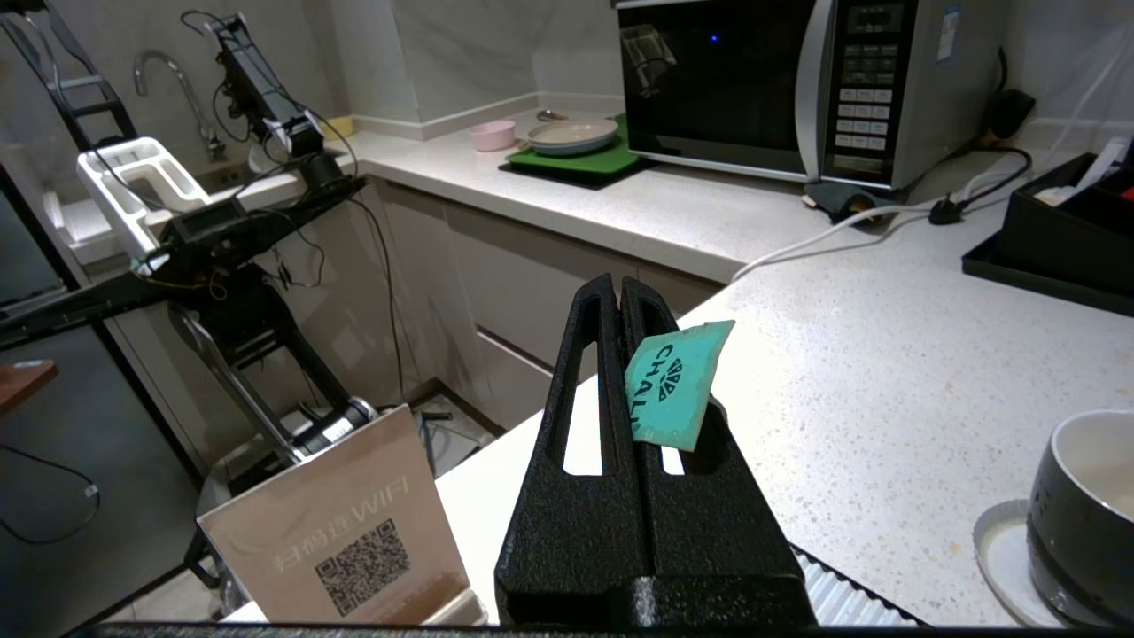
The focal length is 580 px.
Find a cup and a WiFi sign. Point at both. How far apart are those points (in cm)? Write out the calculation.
Cup: at (1085, 513), depth ≈ 27.1 cm
WiFi sign: at (336, 523), depth ≈ 27.8 cm
Difference in the image plane ≈ 35.7 cm
Depth difference = 27.8 - 27.1 = 0.7 cm
Distance = √(difference in the image plane² + depth difference²) = √(35.7² + 0.7²) = 35.7 cm
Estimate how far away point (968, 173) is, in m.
0.862
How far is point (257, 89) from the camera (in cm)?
121.5
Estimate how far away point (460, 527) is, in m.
0.421
